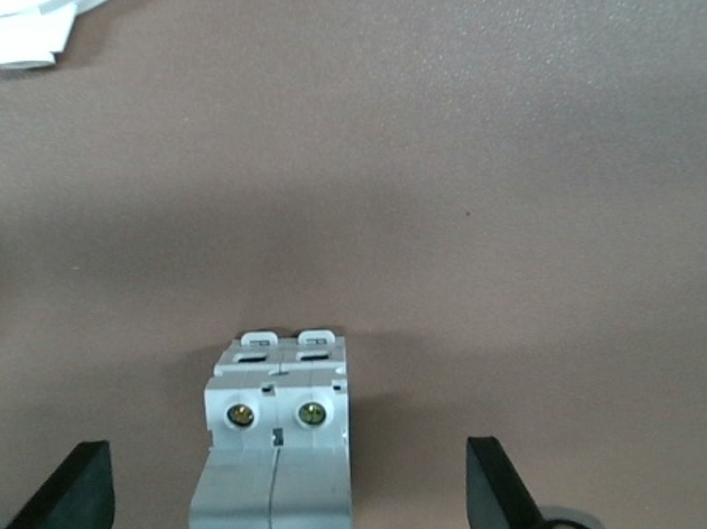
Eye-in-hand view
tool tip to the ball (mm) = ball not found
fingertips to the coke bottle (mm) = not found
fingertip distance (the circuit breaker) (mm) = 23
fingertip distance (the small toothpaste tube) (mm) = small toothpaste tube not visible
